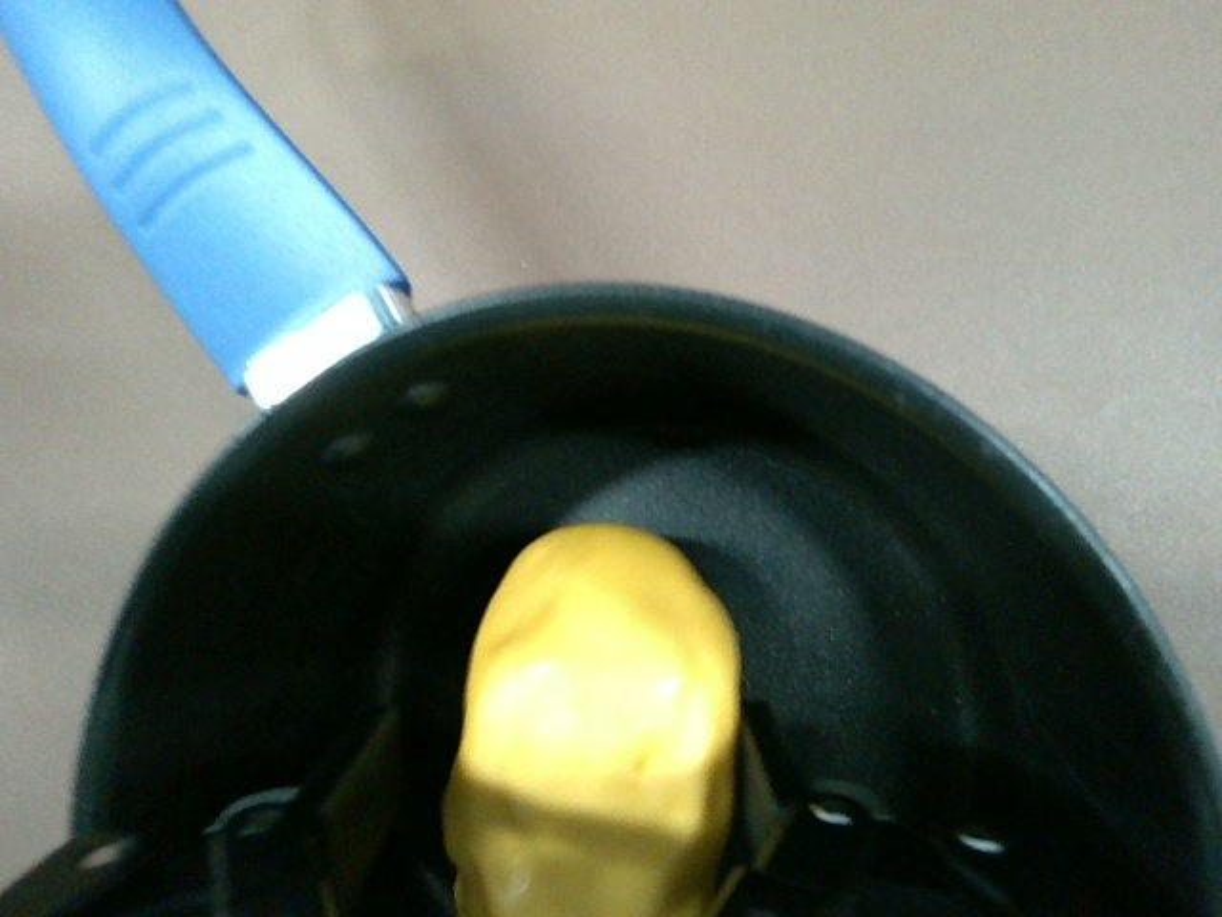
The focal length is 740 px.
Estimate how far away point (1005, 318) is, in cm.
17.1
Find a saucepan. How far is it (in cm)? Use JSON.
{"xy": [917, 631], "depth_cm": 16.7}
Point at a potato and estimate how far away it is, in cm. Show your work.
Position in the image: (596, 736)
Opposite edges: (464, 717), (740, 727)
Apparent size = √((740 − 464)² + (727 − 717)²) = 276 px
Actual size ≈ 5.1 cm
Depth = focal length × actual size / apparent size = 740 × 5.1 / 276 = 13.7 cm
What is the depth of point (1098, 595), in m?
0.09
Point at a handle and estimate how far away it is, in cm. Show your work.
Position in the image: (201, 190)
Opposite edges: (110, 216), (259, 106)
Apparent size = √((259 − 110)² + (216 − 106)²) = 185 px
Actual size ≈ 3.1 cm
Depth = focal length × actual size / apparent size = 740 × 3.1 / 185 = 12.4 cm
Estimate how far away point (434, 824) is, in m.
0.18
